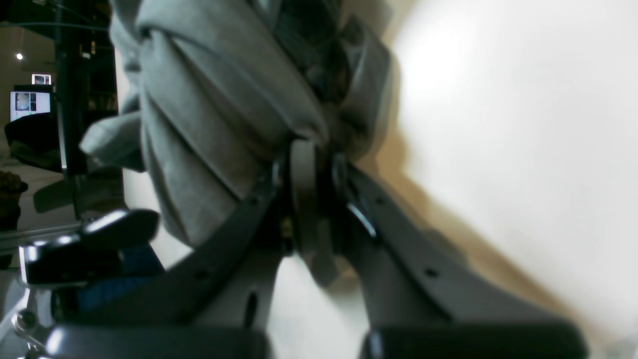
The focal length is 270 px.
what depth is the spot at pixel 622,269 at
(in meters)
~0.069 m
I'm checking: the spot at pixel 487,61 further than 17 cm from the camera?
nope
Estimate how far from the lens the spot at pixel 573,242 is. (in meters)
~0.075 m
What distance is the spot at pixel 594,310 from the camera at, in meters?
~0.073 m
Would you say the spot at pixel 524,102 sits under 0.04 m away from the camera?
nope
